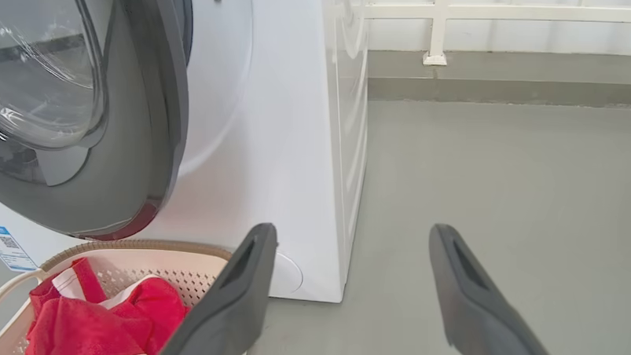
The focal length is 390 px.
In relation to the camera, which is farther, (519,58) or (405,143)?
(519,58)

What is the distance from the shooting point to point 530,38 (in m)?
1.276

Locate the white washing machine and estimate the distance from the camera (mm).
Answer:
[302, 125], 411 mm

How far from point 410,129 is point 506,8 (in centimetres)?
48.1

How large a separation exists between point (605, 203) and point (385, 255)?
487 millimetres

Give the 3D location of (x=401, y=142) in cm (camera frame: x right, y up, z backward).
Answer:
(22.2, 9.1, -100.7)

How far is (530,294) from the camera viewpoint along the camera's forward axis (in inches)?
23.43

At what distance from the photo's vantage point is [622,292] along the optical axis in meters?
0.579

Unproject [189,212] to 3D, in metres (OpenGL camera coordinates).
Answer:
(-0.167, -0.047, -0.519)

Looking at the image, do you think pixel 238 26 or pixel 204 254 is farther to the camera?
pixel 204 254

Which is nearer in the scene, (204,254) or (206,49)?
(206,49)

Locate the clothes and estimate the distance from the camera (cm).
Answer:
(88,346), 42.2 cm

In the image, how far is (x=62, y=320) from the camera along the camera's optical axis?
427 millimetres

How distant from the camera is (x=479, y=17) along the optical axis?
3.796ft

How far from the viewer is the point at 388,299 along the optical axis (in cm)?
61.2

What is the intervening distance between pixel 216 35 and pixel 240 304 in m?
0.365

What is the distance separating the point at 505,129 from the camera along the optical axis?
1.021 m

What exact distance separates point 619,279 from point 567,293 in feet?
0.334

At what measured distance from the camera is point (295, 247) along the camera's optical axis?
522mm

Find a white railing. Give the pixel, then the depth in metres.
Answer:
(584,13), 1.088 metres
